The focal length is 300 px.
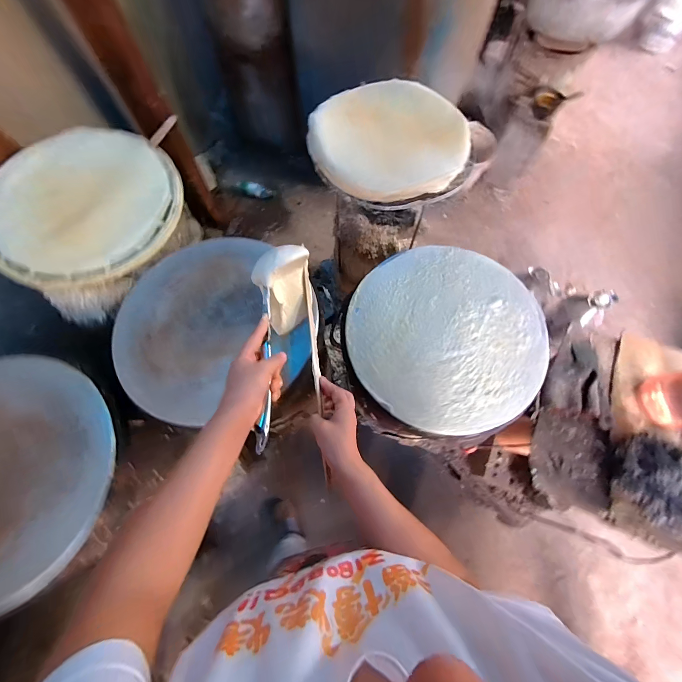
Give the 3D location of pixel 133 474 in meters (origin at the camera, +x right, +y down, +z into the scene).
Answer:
(-0.367, 0.235, 0.534)

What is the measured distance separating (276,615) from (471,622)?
0.161 meters

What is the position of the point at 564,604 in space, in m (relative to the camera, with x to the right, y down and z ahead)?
(0.853, 1.006, 1.157)

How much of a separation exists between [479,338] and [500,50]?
8.138 feet

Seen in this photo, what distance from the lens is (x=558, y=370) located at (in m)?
0.646

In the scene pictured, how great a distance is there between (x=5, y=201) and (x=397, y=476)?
140.8 cm

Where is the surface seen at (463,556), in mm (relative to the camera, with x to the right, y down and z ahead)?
(475, 840, 1177)

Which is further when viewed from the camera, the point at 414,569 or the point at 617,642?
the point at 617,642

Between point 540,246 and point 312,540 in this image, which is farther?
point 540,246

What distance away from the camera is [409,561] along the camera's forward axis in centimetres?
32.4

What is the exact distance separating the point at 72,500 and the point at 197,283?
41.0 cm

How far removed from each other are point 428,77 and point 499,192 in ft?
2.521

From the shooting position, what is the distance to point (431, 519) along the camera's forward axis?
1.216m

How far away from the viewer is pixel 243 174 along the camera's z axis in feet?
5.814

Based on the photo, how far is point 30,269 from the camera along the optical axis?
612 mm

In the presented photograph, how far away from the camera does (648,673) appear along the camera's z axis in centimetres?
104.7

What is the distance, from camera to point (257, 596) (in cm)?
29.3

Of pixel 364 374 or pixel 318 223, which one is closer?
pixel 364 374

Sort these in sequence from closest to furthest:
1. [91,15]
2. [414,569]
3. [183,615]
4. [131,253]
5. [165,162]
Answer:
[414,569]
[131,253]
[165,162]
[91,15]
[183,615]

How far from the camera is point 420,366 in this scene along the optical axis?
0.557 metres

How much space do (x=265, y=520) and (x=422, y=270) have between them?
1.196 m

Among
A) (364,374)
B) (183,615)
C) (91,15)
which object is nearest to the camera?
(364,374)

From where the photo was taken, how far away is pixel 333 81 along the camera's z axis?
4.662 feet
